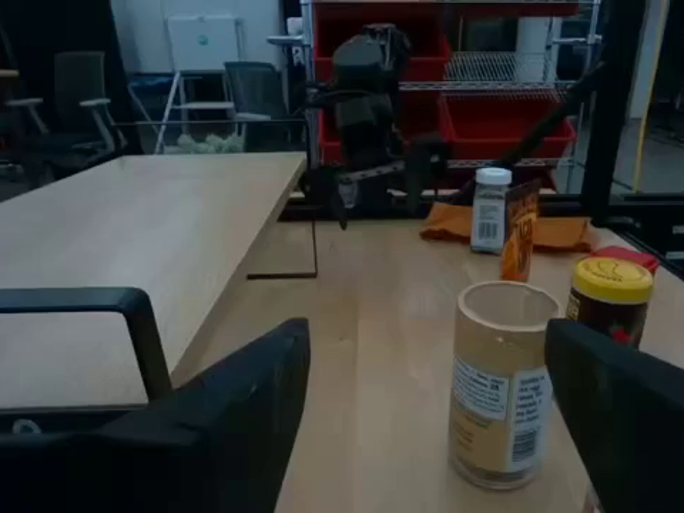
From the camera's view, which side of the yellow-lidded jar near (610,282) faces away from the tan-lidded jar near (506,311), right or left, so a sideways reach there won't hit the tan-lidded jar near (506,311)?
right
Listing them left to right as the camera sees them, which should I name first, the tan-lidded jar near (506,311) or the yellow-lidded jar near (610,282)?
the tan-lidded jar
